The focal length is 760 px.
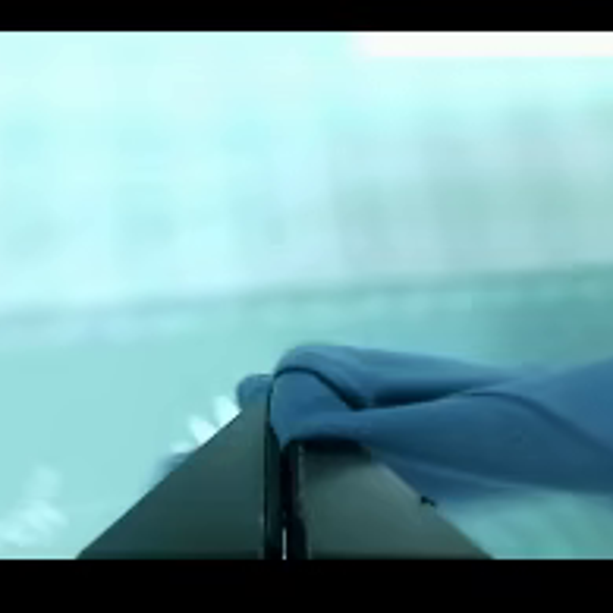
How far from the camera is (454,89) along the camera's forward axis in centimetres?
61.4

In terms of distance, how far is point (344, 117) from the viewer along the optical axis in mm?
584

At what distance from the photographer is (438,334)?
537mm

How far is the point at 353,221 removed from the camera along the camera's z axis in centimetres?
55.3

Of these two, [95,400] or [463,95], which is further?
[463,95]

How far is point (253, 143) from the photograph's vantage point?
1.834 feet

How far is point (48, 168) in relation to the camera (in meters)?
0.518

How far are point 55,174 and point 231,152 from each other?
0.409 ft

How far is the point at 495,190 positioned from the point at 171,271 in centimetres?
26.0

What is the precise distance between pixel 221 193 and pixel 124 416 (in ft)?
0.567

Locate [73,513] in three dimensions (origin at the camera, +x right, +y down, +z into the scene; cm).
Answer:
(-13.7, 12.3, 44.3)

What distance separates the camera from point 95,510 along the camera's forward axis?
44.7cm

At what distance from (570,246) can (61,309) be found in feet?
1.243

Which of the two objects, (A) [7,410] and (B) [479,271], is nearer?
(A) [7,410]

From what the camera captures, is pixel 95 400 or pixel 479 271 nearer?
pixel 95 400

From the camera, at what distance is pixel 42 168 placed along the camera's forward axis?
517 mm

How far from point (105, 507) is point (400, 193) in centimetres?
30.6

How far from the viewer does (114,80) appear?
0.548 meters

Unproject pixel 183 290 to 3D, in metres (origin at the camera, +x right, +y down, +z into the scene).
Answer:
(-0.082, -0.011, 0.507)

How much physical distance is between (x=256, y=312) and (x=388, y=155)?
0.168m

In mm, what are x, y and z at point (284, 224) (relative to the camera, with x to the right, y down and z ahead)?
(-16, -59, 541)
